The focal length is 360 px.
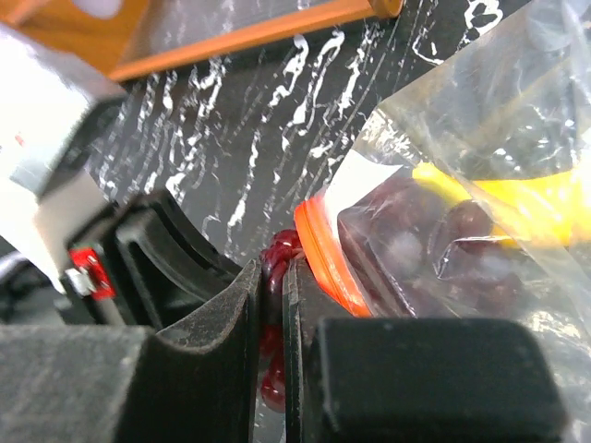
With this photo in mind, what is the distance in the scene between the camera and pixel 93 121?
131 mm

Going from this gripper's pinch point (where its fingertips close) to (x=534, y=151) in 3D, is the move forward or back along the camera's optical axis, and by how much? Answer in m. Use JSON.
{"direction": "forward", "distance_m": 0.062}

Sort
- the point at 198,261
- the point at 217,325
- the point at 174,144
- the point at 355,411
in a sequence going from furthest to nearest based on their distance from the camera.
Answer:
the point at 174,144
the point at 198,261
the point at 217,325
the point at 355,411

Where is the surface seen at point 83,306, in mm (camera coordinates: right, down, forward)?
(-76, 29, 129)

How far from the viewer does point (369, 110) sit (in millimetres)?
291

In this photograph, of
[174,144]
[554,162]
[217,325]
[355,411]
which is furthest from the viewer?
[174,144]

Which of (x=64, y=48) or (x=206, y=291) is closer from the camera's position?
(x=206, y=291)

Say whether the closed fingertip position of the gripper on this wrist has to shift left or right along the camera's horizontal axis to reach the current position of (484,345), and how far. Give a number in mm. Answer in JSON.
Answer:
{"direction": "right", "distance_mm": 25}

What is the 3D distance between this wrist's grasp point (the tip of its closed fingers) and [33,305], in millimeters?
105

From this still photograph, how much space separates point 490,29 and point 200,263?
247mm

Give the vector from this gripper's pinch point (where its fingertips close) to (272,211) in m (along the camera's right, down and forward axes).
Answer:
(-0.013, -0.029, 0.177)

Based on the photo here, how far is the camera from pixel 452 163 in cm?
23.7

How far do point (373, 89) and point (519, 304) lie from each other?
0.191m

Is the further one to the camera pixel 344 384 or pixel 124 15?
pixel 124 15

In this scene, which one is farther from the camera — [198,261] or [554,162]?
[554,162]

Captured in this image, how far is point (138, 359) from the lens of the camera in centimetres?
3.7

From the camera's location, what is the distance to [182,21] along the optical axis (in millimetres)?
522

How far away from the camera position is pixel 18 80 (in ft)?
0.370

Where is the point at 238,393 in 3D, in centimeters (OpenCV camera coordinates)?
(-1.3, 3.8, 8.1)

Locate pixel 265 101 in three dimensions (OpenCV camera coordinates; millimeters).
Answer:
(-31, -127, 371)

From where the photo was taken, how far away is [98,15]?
550 millimetres

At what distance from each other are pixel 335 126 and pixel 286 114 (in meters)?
0.062

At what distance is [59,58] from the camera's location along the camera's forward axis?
0.402 feet

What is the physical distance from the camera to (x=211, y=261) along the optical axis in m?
0.170

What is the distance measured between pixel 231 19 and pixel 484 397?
50.4 centimetres

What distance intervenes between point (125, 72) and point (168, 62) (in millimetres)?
121
